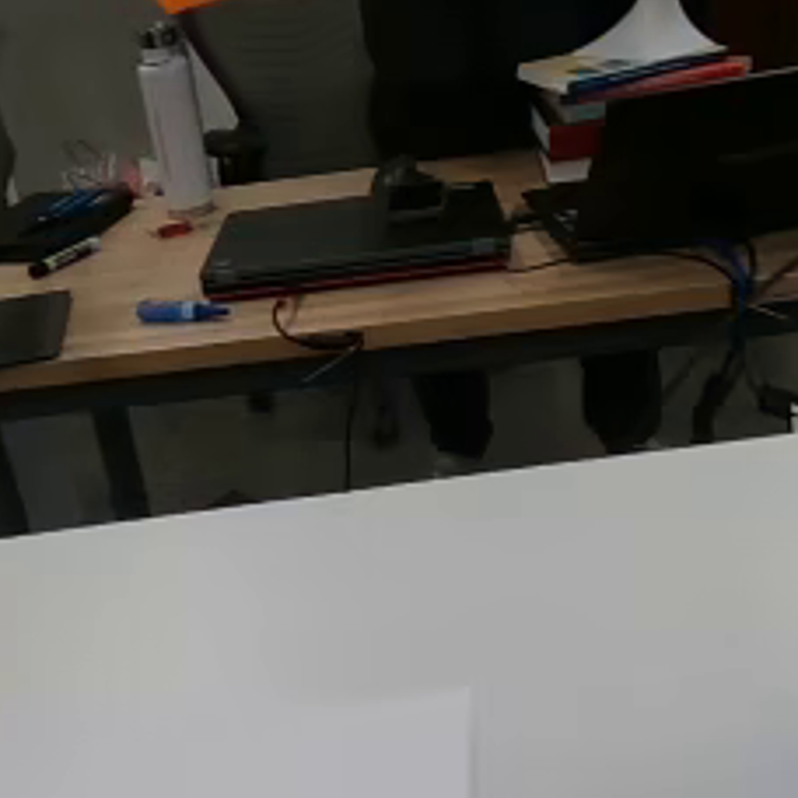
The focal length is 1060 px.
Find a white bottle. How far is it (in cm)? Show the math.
Location: (166, 82)
Edge pixels: (156, 26), (193, 215)
Apparent size = √((193 - 156)² + (215 - 26)²) = 193 px
Real size ≈ 26.1 cm
Depth = focal length · real size / apparent size = 1060 · 26.1 / 193 = 143.3 cm
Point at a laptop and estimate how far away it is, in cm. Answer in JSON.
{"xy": [747, 159], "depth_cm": 109.6}
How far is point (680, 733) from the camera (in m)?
0.469
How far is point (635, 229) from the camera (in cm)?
115.7
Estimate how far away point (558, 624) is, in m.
0.537
